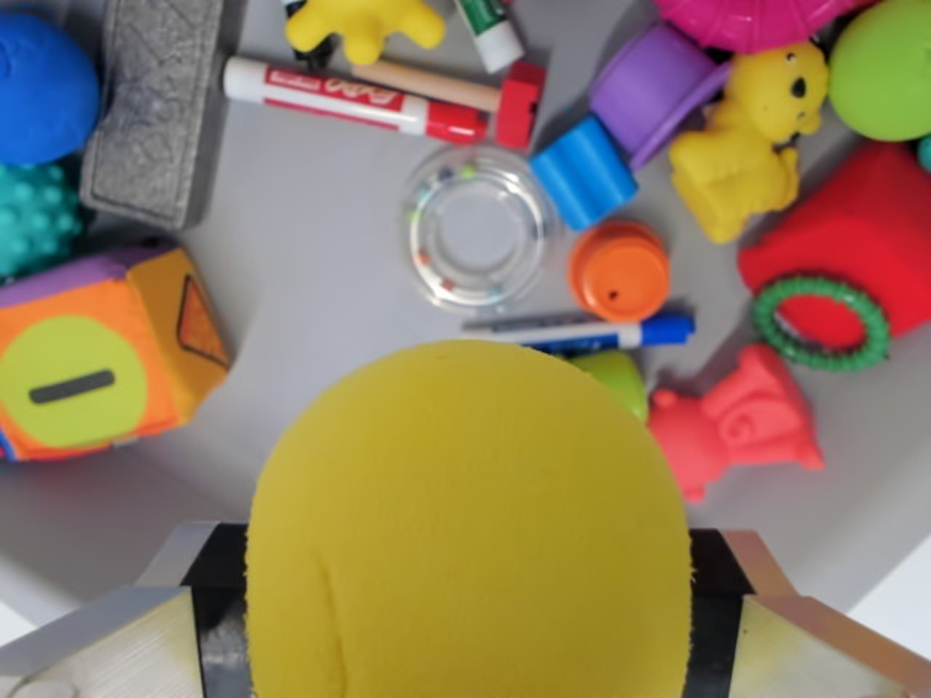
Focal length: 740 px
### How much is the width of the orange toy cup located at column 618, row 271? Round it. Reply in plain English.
The width across the orange toy cup located at column 618, row 271 works out to 5 cm.

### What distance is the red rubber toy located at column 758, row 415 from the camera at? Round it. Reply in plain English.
The red rubber toy located at column 758, row 415 lies at roughly 37 cm from the camera.

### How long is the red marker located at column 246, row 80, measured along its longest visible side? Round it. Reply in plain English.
Based on the photo, the length of the red marker located at column 246, row 80 is estimated at 12 cm.

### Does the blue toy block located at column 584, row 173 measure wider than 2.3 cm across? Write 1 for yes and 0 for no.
1

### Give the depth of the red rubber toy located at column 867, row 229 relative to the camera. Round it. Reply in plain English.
The depth of the red rubber toy located at column 867, row 229 is 33 cm.

